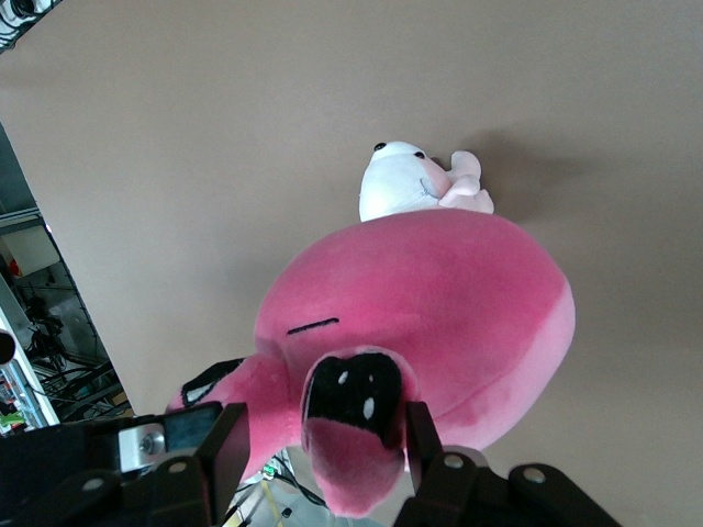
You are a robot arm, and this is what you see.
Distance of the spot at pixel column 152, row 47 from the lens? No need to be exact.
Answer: Roughly 76 cm.
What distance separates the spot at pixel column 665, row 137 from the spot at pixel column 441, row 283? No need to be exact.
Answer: About 39 cm, straight-line.
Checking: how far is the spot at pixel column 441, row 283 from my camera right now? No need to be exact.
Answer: Approximately 18 cm.
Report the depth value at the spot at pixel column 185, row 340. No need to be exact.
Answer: I'd estimate 109 cm.
